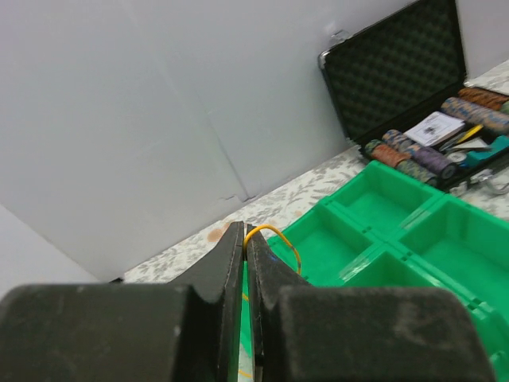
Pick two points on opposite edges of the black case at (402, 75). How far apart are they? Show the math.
Physical span ≈ 30.0 cm
Opposite edges: (335, 106), (462, 48)
Span in pixels = √((462 - 335)² + (106 - 48)²) = 140 px
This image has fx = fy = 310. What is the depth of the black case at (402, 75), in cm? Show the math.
Distance = focal length · physical span / span in pixels = 310 · 30.0 / 140 = 66.4 cm
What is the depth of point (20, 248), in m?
0.556
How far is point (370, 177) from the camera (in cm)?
59.3
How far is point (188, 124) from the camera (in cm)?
61.4
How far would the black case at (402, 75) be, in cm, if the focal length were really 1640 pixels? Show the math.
Distance = focal length · physical span / span in pixels = 1640 · 30.0 / 140 = 351.4 cm
